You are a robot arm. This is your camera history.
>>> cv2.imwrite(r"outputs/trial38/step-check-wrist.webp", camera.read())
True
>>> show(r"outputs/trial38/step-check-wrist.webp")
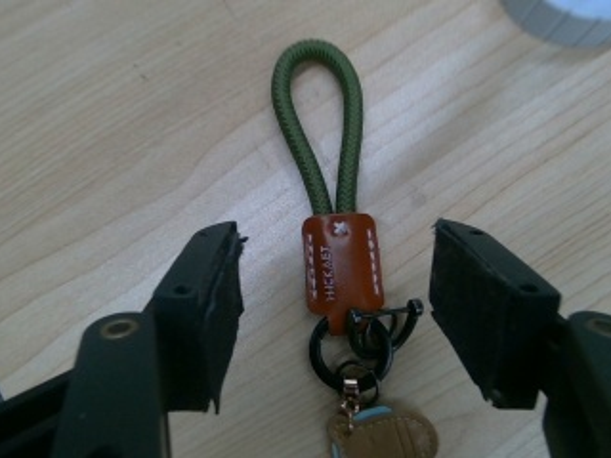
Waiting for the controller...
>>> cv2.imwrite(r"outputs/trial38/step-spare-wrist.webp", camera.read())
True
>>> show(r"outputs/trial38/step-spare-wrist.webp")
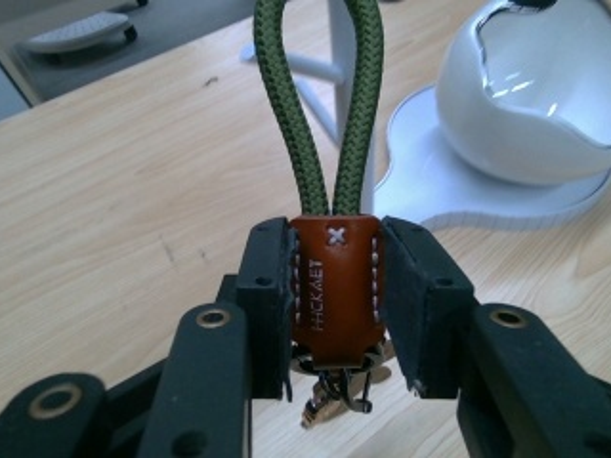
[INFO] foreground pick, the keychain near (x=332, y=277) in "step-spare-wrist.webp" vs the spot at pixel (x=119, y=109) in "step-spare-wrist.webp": the keychain near (x=332, y=277) in "step-spare-wrist.webp"
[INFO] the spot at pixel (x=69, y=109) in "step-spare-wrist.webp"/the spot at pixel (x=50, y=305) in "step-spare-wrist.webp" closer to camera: the spot at pixel (x=50, y=305) in "step-spare-wrist.webp"
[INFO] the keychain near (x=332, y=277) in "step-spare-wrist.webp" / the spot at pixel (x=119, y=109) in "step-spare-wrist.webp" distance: 40.7 cm
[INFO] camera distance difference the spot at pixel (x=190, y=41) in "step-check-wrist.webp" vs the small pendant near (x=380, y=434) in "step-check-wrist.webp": 2.5 cm
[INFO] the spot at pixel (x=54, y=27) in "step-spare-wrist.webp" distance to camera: 106.5 cm
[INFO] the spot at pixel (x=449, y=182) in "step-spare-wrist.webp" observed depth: 30.8 cm
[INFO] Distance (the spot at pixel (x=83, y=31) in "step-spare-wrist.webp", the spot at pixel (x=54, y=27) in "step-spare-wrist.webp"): 26.1 cm
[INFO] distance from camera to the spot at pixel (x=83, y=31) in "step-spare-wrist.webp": 129.9 cm
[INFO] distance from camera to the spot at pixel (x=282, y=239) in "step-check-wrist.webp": 14.8 cm
